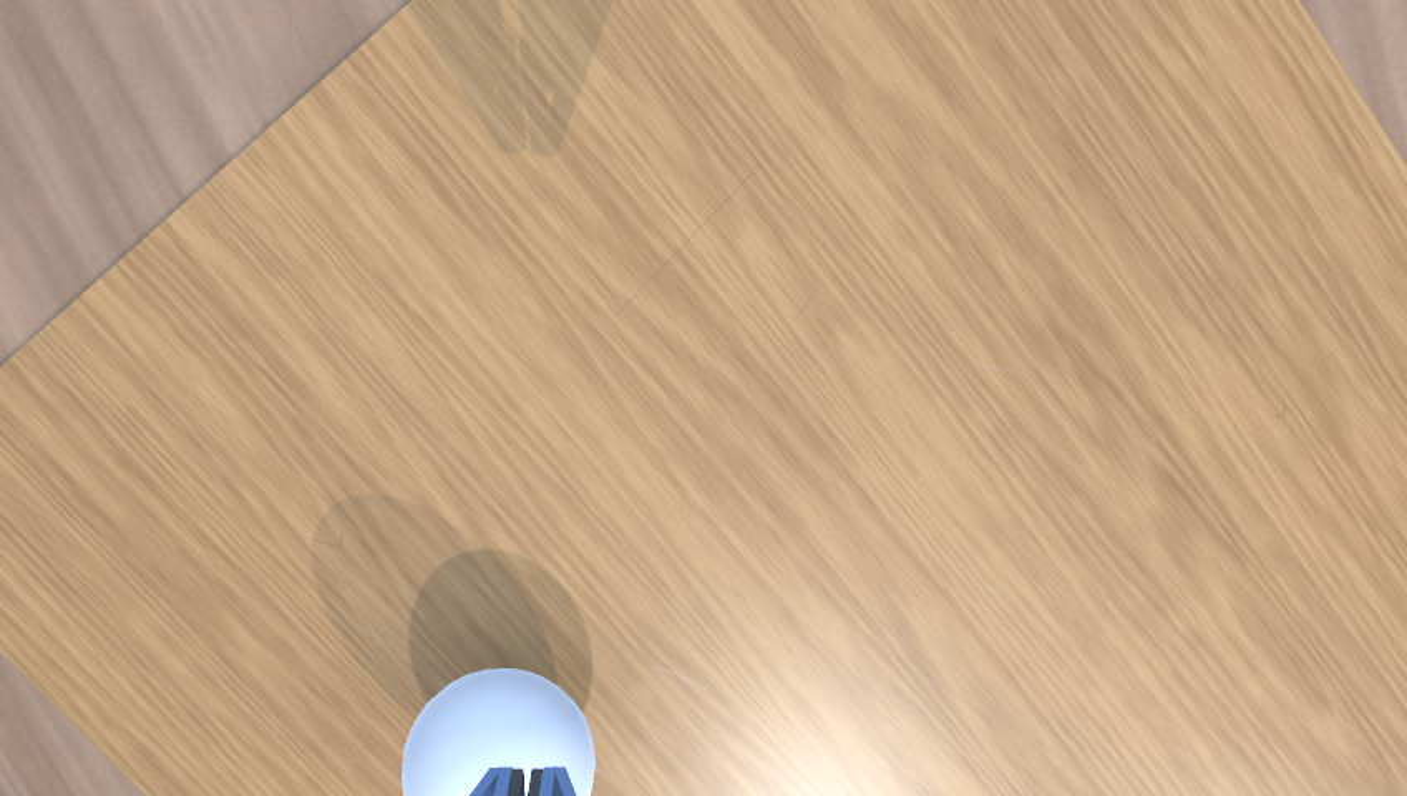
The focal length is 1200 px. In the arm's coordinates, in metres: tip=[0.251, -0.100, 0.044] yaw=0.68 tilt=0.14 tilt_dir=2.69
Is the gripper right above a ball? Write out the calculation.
Ball: at (495, 733)
Where the gripper would land: (604, 525)
Offset right in the image ≈ -0.018 m
Offset up in the image ≈ -0.032 m
Image right, in the arm's axes = (cos(yaw), sin(yaw)) = (cos(0.68), sin(0.68)) = (0.778, 0.629)
Image up, in the arm's axes = (-sin(yaw), cos(yaw)) = (-0.629, 0.778)
Move = offset right × image right + offset up × image up = -0.018 × (0.778, 0.629) + (-0.032) × (-0.629, 0.778) = (0.006, -0.036) m
Target = tip + move = (0.251, -0.100) + (0.006, -0.036) = (0.257, -0.136) m
Distance to move = √(0.006² + (-0.036)²) = 0.036 m
Lined up (within 0.02 m)? 0.036 ≥ 0.02, so no
